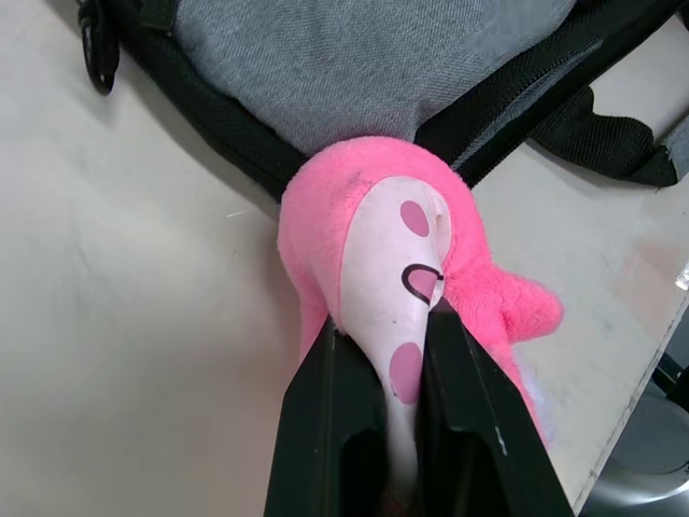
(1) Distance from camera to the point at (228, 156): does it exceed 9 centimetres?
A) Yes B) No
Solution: A) Yes
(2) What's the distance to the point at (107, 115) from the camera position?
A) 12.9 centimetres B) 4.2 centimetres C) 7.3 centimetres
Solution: A) 12.9 centimetres
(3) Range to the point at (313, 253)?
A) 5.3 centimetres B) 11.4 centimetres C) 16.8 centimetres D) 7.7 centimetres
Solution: D) 7.7 centimetres
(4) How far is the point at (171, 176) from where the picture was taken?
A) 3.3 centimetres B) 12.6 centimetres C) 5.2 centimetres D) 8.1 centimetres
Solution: B) 12.6 centimetres
